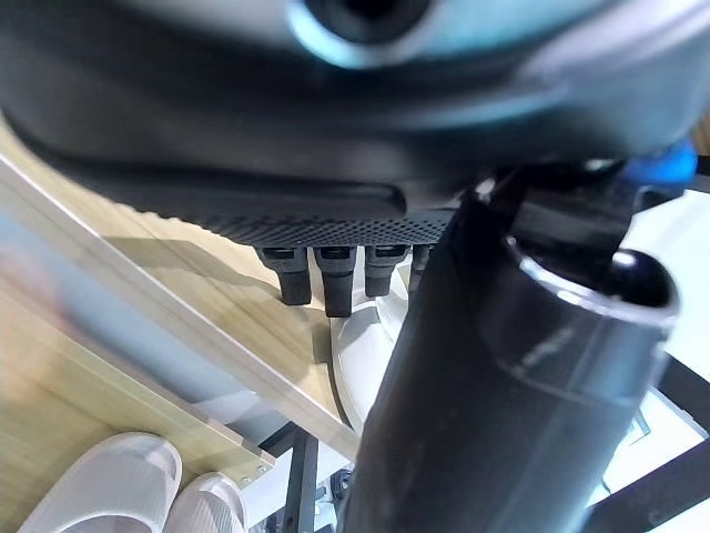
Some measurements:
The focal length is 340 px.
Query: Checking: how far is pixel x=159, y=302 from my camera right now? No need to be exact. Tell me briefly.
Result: Its depth is about 5 inches.
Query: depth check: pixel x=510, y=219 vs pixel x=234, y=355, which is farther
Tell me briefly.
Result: Pixel x=234, y=355 is the farther one.
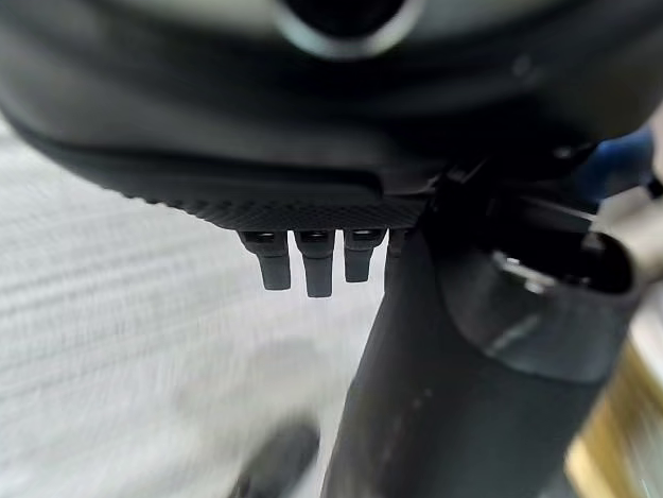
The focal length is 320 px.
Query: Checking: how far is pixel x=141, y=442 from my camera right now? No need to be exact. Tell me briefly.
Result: Its depth is about 15 inches.
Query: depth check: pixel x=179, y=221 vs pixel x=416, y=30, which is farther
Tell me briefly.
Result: Pixel x=179, y=221 is the farther one.
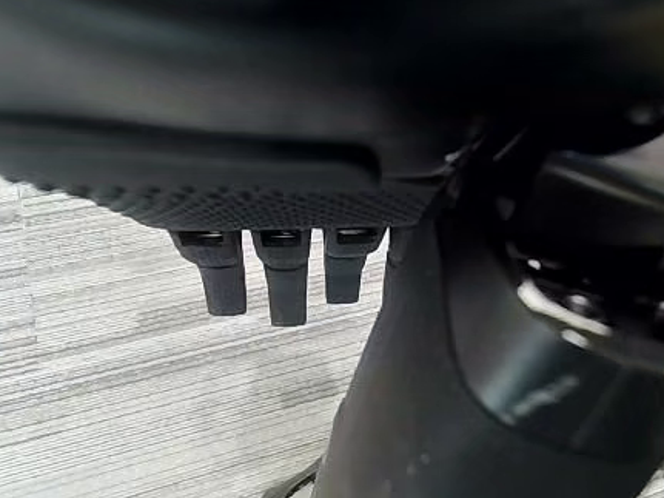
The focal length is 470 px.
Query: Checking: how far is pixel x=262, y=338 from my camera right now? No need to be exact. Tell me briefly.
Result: Its depth is about 21 inches.
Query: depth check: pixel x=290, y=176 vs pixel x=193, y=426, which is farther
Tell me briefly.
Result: Pixel x=193, y=426 is the farther one.
